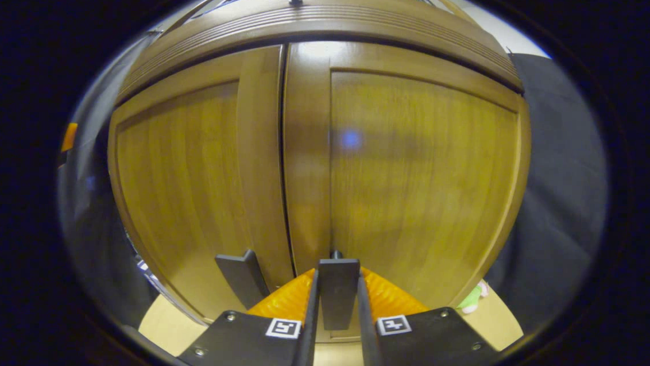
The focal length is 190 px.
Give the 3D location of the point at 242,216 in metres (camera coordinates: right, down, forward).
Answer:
(-0.070, 0.031, 0.140)

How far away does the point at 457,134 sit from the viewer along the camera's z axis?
0.377 ft

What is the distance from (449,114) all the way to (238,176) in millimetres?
171

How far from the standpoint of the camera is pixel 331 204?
134 mm

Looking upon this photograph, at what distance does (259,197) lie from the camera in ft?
0.42

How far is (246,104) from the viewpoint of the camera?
107mm

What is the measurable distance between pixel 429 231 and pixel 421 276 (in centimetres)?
7.6

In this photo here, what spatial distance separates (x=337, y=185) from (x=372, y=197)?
28mm

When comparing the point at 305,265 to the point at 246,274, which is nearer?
the point at 246,274

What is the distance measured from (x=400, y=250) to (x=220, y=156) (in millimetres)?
180

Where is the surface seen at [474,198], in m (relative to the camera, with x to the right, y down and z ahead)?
(0.142, 0.014, 0.133)

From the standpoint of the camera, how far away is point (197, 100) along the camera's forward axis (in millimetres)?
109

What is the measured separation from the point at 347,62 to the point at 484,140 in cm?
13.6

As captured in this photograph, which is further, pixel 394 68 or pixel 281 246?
pixel 281 246

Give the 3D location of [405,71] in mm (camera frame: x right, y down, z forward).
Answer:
(56, -93, 101)

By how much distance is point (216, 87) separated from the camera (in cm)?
10.6

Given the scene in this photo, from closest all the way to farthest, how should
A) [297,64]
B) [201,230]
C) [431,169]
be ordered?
[297,64], [431,169], [201,230]

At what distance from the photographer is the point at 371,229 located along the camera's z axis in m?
0.14

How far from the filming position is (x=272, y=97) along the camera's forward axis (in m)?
0.11

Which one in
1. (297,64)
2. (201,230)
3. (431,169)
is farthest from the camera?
(201,230)

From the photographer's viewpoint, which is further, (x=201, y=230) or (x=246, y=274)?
(x=201, y=230)

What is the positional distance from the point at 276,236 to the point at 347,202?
0.213 ft

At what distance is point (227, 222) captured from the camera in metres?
0.14
